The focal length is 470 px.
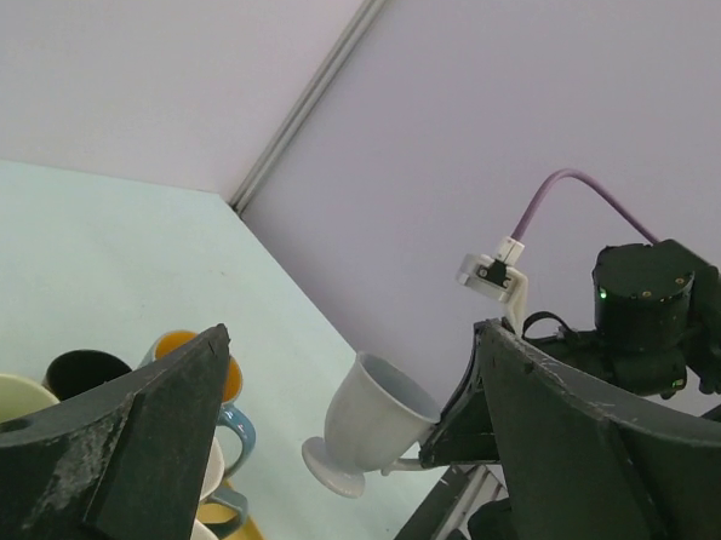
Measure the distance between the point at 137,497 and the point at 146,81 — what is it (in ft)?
2.519

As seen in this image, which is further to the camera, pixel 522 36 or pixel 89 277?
pixel 522 36

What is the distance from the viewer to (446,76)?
2.789ft

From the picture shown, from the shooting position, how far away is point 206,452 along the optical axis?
125mm

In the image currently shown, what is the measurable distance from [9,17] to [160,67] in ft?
0.657

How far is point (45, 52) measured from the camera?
1.955ft

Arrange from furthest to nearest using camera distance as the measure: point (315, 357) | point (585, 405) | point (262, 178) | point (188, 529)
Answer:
point (262, 178)
point (315, 357)
point (188, 529)
point (585, 405)

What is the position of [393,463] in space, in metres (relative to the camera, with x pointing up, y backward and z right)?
(-0.157, -0.383, 0.027)

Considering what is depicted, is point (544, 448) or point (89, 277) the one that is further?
point (89, 277)

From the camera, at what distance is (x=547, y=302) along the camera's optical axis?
78.3 centimetres

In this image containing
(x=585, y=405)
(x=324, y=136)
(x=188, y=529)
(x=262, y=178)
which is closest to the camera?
(x=585, y=405)

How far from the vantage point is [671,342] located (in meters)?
0.326

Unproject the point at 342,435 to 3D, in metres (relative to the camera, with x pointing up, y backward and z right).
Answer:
(-0.130, -0.369, -0.014)

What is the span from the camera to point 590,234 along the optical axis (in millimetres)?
750

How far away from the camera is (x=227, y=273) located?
789 mm

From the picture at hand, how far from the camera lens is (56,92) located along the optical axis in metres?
0.640

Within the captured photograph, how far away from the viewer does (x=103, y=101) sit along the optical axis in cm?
69.4

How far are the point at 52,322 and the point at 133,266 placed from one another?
0.166 meters

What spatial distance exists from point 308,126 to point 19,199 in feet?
1.787

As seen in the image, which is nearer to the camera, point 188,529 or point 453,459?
point 188,529

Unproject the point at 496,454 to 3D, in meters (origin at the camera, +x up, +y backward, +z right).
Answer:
(-0.147, -0.374, 0.108)

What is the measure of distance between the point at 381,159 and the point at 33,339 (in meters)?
0.643

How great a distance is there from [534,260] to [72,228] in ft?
2.286
